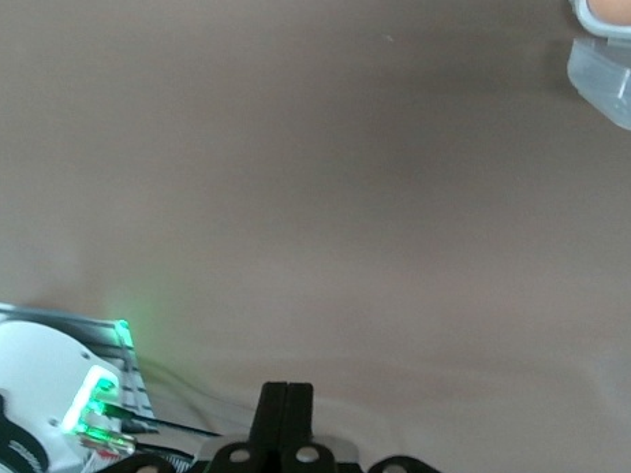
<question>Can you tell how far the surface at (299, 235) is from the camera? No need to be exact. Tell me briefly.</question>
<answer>48 centimeters, roughly.</answer>
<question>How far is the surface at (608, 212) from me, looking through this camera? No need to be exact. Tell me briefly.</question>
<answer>It's roughly 43 centimeters from the lens.</answer>
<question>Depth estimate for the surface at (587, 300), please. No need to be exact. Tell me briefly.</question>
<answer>The surface at (587, 300) sits about 48 centimeters away.</answer>
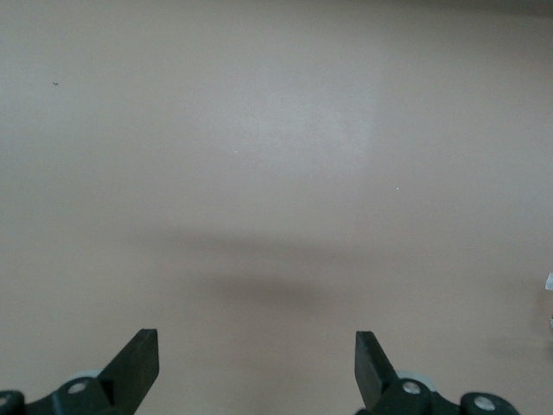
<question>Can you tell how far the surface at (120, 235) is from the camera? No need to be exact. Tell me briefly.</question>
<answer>57 centimeters, roughly.</answer>
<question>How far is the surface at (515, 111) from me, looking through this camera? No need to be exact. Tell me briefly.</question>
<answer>It's roughly 54 centimeters from the lens.</answer>
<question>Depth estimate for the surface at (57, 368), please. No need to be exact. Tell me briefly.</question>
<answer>The surface at (57, 368) sits about 60 centimeters away.</answer>
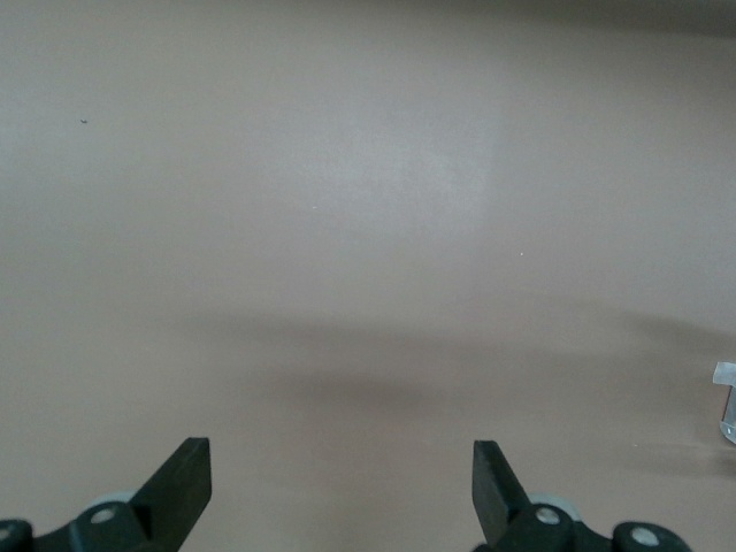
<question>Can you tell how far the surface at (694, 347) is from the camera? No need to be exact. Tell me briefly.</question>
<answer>59 centimeters, roughly.</answer>
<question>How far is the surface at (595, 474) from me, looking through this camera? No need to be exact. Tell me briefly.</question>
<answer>It's roughly 61 centimeters from the lens.</answer>
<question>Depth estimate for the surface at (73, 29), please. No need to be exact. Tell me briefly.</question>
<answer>The surface at (73, 29) sits about 54 centimeters away.</answer>
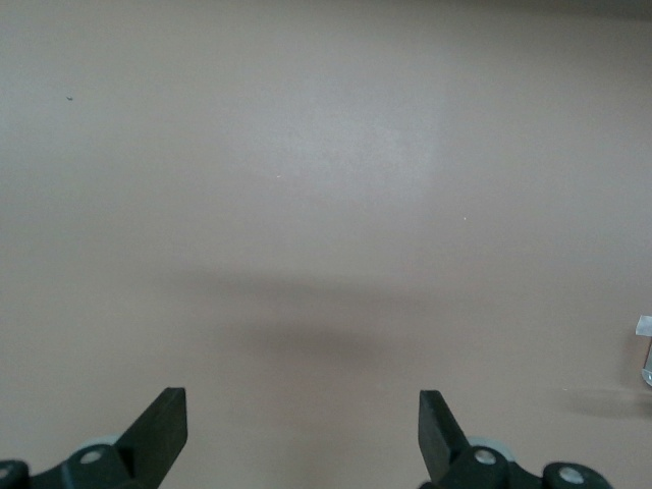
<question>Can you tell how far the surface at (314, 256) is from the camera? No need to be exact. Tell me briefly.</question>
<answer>57 centimeters, roughly.</answer>
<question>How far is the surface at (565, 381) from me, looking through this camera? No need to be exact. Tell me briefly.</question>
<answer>It's roughly 60 centimeters from the lens.</answer>
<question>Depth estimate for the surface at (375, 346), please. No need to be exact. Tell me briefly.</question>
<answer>The surface at (375, 346) sits about 59 centimeters away.</answer>
